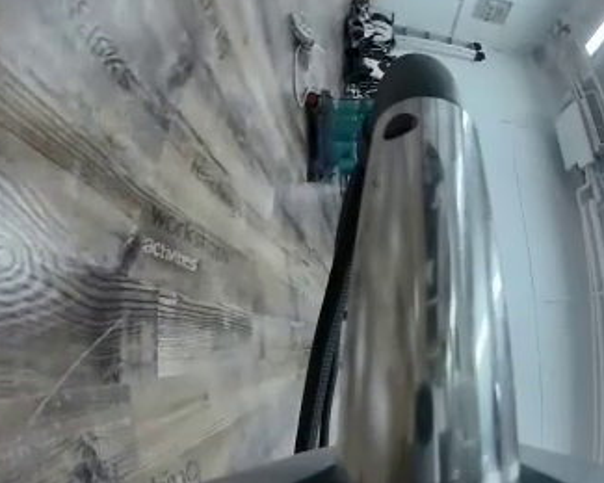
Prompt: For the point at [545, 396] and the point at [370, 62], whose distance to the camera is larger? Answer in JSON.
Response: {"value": "point at [370, 62]"}

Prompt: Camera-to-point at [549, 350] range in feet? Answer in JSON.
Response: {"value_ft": 7.1}

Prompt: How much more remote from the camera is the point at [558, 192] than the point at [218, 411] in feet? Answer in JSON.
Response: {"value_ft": 7.7}

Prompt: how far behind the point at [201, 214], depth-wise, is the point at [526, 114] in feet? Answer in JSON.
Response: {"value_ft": 9.1}

